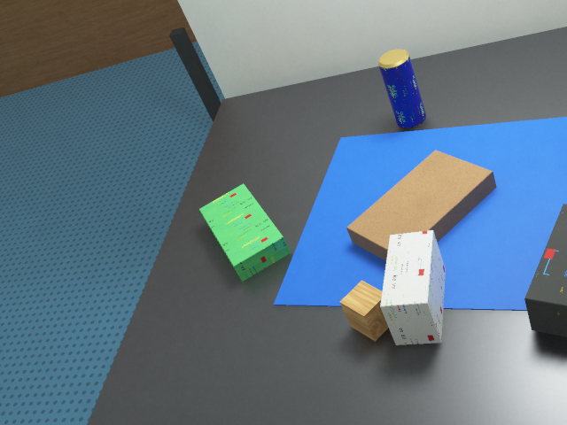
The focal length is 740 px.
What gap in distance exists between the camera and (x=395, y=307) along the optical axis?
896 millimetres

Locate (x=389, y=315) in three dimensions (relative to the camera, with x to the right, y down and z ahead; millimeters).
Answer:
(131, 128, 909)

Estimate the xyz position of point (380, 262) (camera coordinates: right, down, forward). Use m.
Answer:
(0.141, 0.073, 1.068)

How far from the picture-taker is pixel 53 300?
257.8cm

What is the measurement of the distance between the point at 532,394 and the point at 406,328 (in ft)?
0.548

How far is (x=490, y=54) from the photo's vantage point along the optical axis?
1366 mm

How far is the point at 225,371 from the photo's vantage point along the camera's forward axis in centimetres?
102.2

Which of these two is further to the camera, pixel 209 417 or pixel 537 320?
pixel 209 417

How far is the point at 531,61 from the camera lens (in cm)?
130.4

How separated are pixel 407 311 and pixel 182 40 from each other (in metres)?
2.029

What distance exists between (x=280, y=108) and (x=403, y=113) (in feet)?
1.031

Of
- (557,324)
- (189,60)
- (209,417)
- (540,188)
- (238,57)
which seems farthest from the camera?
(189,60)

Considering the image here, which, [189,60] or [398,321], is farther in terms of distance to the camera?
[189,60]

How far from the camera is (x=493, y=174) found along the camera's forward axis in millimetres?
1080

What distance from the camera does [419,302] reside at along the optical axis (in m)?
0.884

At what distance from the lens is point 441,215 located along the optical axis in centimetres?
104.6

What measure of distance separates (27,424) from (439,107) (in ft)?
5.184

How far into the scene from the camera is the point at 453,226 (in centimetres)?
106.6

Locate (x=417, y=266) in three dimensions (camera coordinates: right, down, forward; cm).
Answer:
(16.9, 6.9, 92.7)

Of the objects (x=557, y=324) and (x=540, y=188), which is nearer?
(x=557, y=324)

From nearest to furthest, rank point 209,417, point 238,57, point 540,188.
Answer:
point 209,417
point 540,188
point 238,57

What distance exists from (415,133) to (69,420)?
1415 mm

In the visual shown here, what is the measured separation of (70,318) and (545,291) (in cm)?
193.1
